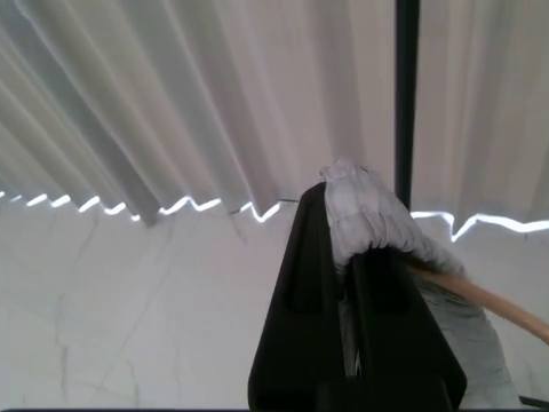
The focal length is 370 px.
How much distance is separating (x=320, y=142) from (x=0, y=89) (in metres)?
1.189

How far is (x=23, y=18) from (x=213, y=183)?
30.71 inches

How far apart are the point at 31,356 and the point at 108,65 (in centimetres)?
103.8

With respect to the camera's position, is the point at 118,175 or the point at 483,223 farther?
the point at 118,175

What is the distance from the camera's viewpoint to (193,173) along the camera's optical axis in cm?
149.9

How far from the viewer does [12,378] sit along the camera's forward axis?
129.4 centimetres

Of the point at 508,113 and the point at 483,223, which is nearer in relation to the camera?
the point at 508,113

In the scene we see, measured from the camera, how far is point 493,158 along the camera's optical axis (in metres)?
1.046

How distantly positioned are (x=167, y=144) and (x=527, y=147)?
3.885ft

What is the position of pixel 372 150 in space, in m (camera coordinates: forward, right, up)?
(1.194, 0.315, 0.181)

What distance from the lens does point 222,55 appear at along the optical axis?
1099 millimetres

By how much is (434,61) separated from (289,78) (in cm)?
39.9

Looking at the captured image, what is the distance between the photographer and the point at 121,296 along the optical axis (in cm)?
145.1

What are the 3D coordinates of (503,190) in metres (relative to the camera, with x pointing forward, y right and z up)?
(1.119, 0.719, 0.049)

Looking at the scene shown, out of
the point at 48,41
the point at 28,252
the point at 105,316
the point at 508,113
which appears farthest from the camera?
the point at 28,252

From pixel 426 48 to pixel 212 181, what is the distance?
0.902m

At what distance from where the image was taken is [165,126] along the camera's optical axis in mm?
1355

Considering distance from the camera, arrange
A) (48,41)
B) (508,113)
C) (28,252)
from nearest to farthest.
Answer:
(508,113) → (48,41) → (28,252)

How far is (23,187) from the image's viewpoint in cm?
188.6

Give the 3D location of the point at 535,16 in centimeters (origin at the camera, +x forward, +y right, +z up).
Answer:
(75.7, 56.1, 40.9)

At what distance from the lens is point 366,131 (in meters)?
1.152

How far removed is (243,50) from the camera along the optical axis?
1066 millimetres

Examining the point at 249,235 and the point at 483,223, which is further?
the point at 249,235
